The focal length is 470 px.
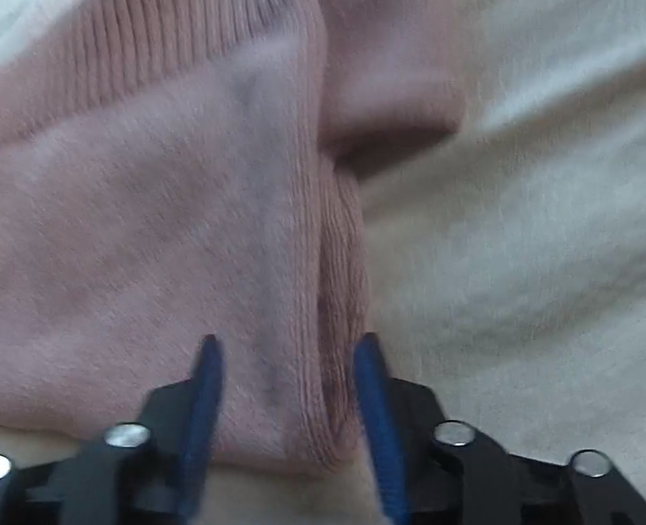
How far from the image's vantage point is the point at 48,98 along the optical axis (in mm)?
239

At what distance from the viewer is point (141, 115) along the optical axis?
21.7cm

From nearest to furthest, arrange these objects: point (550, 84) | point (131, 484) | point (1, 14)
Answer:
point (131, 484) < point (550, 84) < point (1, 14)

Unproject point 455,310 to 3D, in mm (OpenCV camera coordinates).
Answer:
(43, 16, 147)

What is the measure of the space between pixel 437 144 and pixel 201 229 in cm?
10.2

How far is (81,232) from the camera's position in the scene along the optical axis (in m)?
0.216

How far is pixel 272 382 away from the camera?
0.514 ft

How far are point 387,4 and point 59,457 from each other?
0.266 m

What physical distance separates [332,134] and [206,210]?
0.211ft

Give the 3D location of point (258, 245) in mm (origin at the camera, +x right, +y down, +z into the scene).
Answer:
(-24, -6, 175)

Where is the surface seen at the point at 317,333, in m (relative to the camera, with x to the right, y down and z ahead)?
(-0.002, 0.023, 0.151)

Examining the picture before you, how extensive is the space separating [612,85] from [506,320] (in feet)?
0.298

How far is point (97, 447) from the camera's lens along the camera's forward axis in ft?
0.234

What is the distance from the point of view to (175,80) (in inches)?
8.41

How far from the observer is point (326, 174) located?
16.7cm

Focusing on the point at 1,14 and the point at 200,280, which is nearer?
the point at 200,280

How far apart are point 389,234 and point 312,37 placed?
3.42 inches

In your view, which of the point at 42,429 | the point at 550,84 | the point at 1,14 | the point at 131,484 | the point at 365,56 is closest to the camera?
the point at 131,484

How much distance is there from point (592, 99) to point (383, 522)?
157mm

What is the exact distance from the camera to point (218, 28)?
0.207 metres

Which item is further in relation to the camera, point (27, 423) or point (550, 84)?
point (27, 423)

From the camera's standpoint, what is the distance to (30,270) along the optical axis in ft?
0.742

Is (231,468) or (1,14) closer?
(231,468)
